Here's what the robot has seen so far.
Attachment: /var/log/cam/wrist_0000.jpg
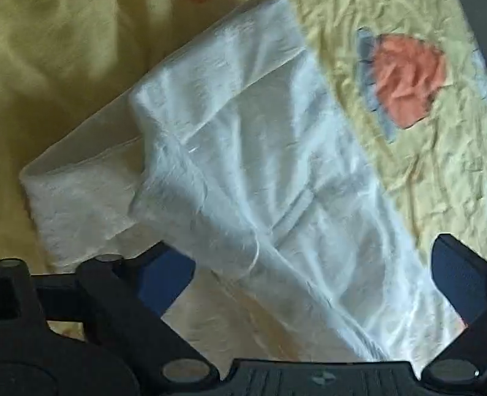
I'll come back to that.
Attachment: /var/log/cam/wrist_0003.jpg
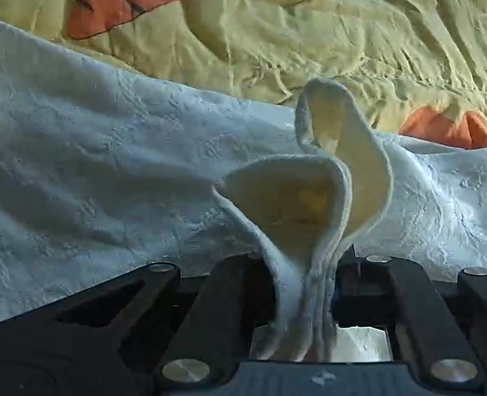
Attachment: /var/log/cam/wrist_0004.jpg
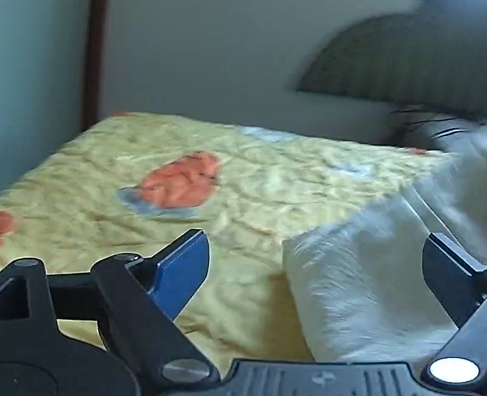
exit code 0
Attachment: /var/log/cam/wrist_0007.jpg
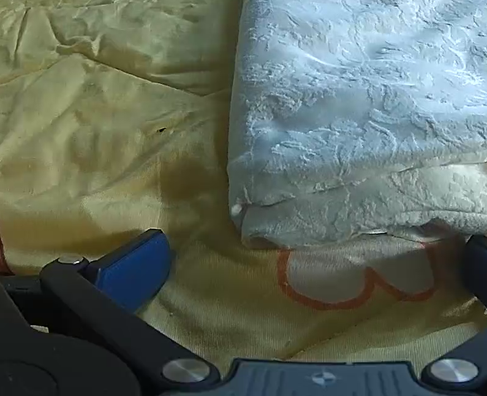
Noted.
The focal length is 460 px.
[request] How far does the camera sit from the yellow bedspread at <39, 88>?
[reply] 22.2 centimetres
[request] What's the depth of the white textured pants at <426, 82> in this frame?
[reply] 16.3 centimetres
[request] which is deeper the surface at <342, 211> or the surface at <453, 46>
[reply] The surface at <453, 46>
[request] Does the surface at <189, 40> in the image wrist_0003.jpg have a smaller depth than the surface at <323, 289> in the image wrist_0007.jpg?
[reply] No
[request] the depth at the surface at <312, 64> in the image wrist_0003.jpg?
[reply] 22.3 centimetres
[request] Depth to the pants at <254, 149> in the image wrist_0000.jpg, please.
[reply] 20.9 centimetres
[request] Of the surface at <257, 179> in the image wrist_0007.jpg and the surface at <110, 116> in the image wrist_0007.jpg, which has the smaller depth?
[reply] The surface at <257, 179> in the image wrist_0007.jpg
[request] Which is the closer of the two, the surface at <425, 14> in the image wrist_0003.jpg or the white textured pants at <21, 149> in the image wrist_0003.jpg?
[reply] The white textured pants at <21, 149> in the image wrist_0003.jpg
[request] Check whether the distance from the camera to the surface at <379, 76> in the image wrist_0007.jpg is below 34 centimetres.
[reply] Yes
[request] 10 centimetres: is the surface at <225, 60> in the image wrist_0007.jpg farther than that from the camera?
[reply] Yes
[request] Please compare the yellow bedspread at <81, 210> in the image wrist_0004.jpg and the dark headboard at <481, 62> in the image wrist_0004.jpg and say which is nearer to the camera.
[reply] The yellow bedspread
